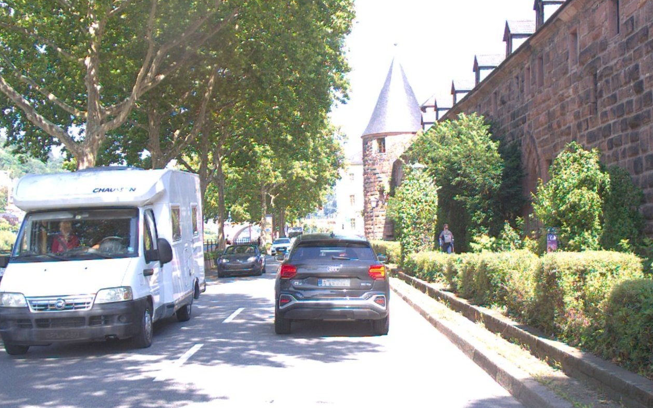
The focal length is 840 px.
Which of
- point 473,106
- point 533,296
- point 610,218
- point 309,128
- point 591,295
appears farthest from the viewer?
point 309,128

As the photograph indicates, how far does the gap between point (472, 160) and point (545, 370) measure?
2850 centimetres

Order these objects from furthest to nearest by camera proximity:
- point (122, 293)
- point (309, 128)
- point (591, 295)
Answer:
1. point (309, 128)
2. point (122, 293)
3. point (591, 295)

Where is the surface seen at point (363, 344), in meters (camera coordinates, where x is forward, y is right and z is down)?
(11.81, 0.52, 1.89)

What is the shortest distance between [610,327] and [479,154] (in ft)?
94.6

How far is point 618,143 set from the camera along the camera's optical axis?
985 inches

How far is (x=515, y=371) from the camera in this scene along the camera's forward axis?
8375mm

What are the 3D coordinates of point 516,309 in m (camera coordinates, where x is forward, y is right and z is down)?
(12.03, 2.74, 1.44)

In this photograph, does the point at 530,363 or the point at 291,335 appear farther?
the point at 291,335

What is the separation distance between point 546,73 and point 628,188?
37.5ft

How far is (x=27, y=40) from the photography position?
111 feet

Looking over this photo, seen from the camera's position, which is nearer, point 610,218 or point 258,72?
point 610,218

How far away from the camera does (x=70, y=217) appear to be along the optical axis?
41.8 ft

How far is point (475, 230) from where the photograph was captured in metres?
36.4

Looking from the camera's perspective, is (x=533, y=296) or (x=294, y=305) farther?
(x=294, y=305)

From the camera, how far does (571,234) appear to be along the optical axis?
82.1 ft

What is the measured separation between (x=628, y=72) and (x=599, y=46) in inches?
107

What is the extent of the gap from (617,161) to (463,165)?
37.6ft

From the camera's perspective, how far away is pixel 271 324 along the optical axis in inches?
575

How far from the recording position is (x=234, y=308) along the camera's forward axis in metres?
17.8

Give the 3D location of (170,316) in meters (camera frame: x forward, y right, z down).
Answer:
(13.46, -2.50, 1.72)

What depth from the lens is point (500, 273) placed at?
13175mm

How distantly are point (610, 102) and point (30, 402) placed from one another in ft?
70.5
